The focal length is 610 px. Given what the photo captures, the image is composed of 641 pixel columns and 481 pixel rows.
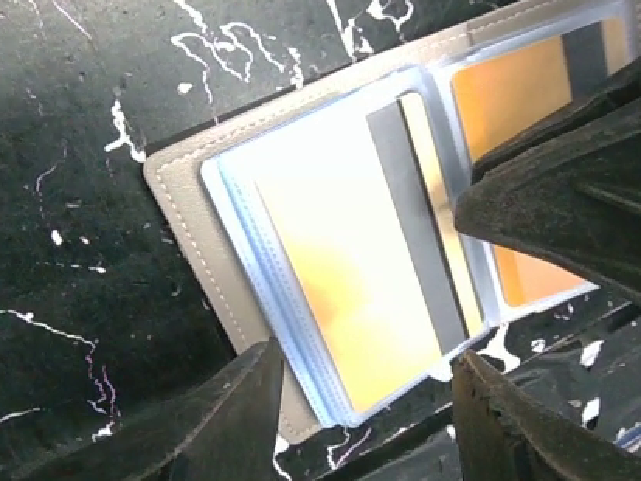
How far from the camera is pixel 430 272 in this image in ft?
0.633

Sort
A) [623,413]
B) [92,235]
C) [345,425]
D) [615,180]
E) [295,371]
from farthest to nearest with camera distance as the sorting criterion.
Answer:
[623,413], [345,425], [295,371], [92,235], [615,180]

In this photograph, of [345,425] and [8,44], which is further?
[345,425]

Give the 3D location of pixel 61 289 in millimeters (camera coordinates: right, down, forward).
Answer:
(-68, 13, 165)

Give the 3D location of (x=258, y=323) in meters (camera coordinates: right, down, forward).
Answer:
(-0.018, 0.025, 0.184)

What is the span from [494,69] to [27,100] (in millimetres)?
128

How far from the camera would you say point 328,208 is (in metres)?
0.178

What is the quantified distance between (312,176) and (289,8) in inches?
1.76

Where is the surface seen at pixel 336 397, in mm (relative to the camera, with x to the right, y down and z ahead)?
(5, 51, 195)

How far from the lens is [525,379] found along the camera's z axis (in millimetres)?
240

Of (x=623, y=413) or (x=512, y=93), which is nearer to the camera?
(x=512, y=93)

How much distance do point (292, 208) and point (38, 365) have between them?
0.081 meters

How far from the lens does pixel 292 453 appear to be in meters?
0.206

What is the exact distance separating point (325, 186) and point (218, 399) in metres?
0.085

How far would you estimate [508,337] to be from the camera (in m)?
0.229

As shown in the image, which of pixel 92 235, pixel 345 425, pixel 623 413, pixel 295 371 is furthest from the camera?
pixel 623 413

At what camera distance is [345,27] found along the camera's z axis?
0.175 meters

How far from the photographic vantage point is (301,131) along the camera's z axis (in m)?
0.172

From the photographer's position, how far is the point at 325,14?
17.2cm

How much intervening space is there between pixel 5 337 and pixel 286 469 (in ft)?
0.322

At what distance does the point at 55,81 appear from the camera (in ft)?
0.501

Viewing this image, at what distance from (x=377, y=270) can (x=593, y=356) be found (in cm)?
12.6
